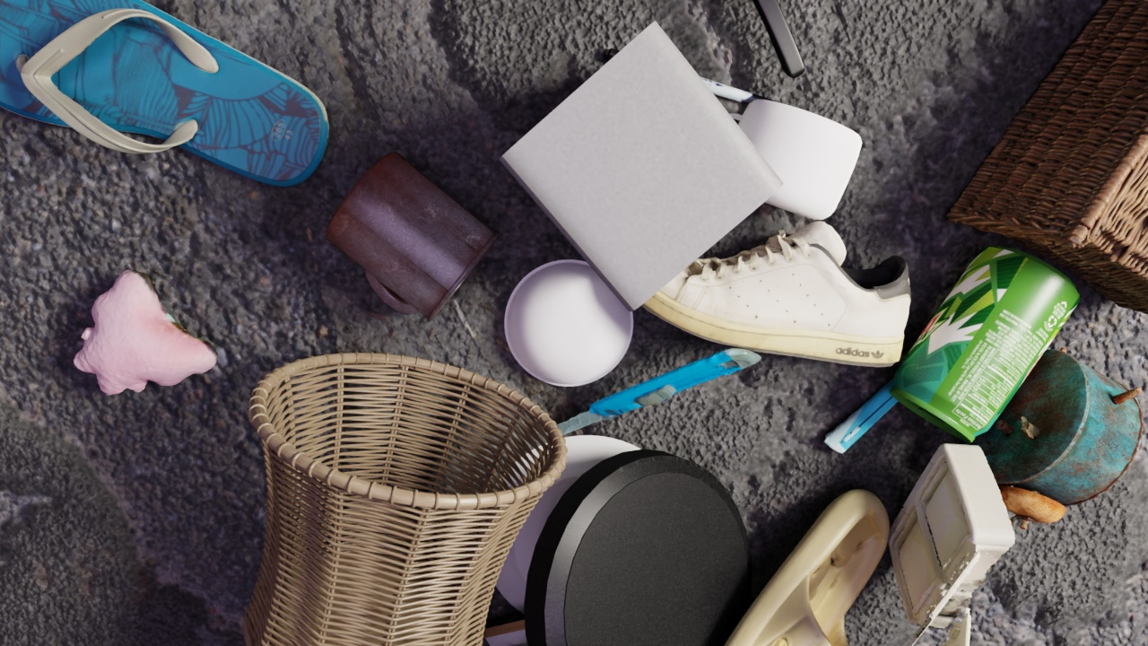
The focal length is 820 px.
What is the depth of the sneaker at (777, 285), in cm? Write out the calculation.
Edge pixels: (646, 302), (904, 336)
Physical size across the view ≈ 20.7 cm
Size in the image = √((904 − 646)² + (336 − 302)²) = 260 px
Depth = focal length × physical size / size in the image = 820 × 20.7 / 260 = 65.3 cm
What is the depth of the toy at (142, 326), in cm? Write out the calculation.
Edge pixels: (120, 273), (211, 369)
Physical size across the view ≈ 10.8 cm
Size in the image = √((211 − 120)² + (369 − 273)²) = 132 px
Depth = focal length × physical size / size in the image = 820 × 10.8 / 132 = 67.1 cm
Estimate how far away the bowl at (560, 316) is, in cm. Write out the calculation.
Edge pixels: (503, 323), (633, 323)
Physical size across the view ≈ 10.8 cm
Size in the image = 633 − 503 = 130 px
Depth = focal length × physical size / size in the image = 820 × 10.8 / 130 = 68.1 cm
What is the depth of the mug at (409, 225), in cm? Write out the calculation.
Edge pixels: (348, 192), (460, 284)
Physical size across the view ≈ 11.5 cm
Size in the image = √((460 − 348)² + (284 − 192)²) = 145 px
Depth = focal length × physical size / size in the image = 820 × 11.5 / 145 = 65.0 cm
